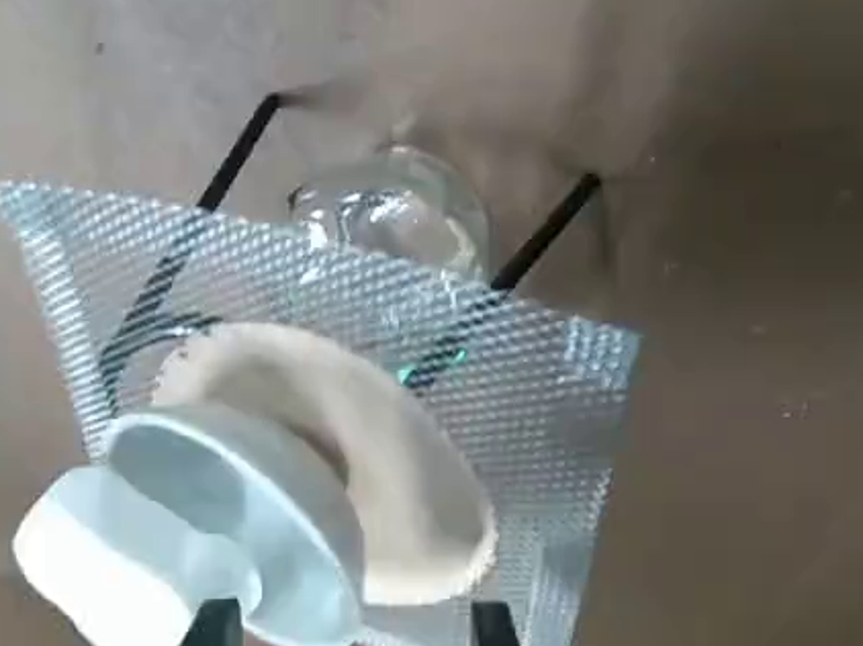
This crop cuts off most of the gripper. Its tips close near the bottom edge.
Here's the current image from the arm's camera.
Calculate the tool-frame translation, excluding approach, that aligns the gripper with the crucible at <189, 528>. (in mm) left by 30; up by 25
